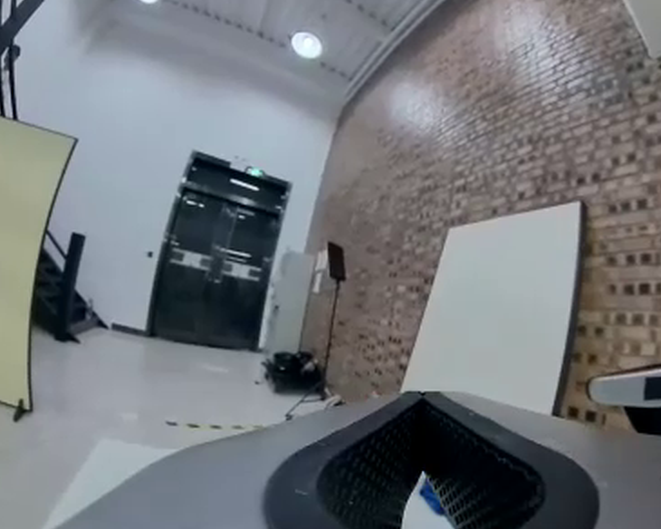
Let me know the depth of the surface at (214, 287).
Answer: roughly 16.6 ft
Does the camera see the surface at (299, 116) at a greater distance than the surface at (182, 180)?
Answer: yes
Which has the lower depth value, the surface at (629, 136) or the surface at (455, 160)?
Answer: the surface at (629, 136)
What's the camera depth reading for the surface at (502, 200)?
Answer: roughly 4.5 ft
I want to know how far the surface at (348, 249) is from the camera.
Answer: roughly 11.2 ft
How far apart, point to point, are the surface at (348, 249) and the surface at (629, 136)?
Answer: roughly 9.7 ft
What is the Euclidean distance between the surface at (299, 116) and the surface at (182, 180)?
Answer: roughly 8.8 ft
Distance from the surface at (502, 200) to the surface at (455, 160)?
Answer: roughly 2.2 ft
